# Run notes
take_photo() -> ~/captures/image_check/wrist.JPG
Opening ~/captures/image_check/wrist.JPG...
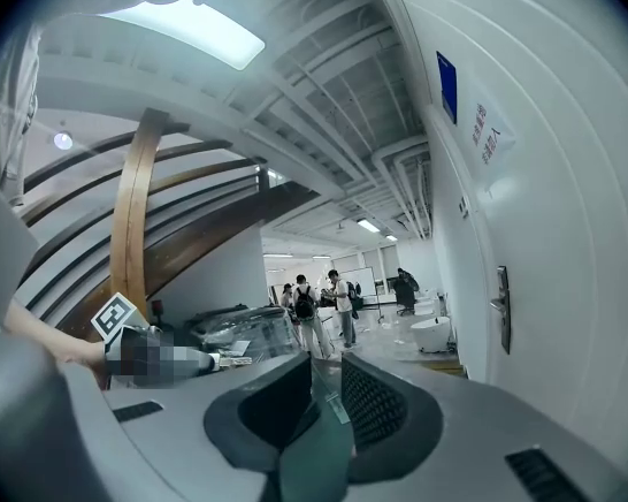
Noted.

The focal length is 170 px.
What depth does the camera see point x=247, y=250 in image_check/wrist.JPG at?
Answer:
2.79 m
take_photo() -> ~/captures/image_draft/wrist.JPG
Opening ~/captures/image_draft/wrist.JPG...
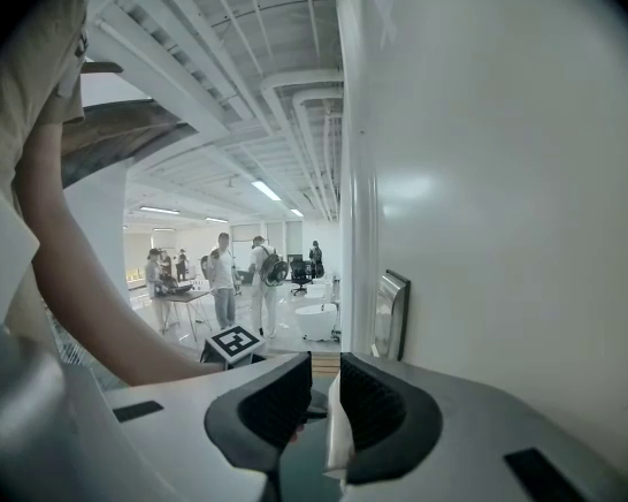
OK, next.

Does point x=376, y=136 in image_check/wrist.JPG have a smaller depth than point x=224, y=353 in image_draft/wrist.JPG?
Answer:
no
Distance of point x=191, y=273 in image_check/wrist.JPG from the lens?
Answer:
1.94 m
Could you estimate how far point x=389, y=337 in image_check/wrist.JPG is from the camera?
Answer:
3.38 m
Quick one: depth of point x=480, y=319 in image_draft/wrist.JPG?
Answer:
0.05 m
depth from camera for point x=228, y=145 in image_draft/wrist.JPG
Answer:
1.68 m
